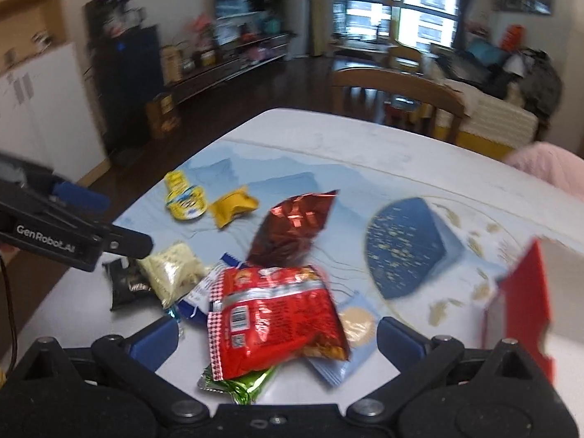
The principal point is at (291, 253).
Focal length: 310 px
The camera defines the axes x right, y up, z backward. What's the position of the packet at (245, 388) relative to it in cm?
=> -2.6, -10.5, -21.4
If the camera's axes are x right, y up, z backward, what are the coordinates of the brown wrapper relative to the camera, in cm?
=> 0.6, 1.3, -27.3
